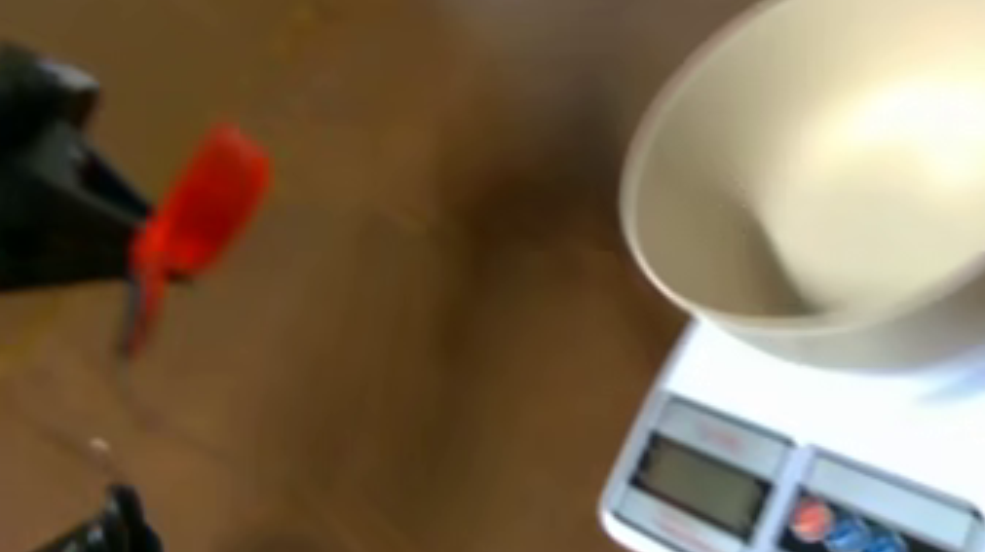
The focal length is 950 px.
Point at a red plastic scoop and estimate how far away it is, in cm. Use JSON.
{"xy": [200, 217], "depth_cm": 36.8}
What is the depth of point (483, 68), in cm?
71.5
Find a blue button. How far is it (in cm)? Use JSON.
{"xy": [843, 541], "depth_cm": 32.3}
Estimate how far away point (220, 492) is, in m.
0.564
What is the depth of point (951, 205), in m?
0.361
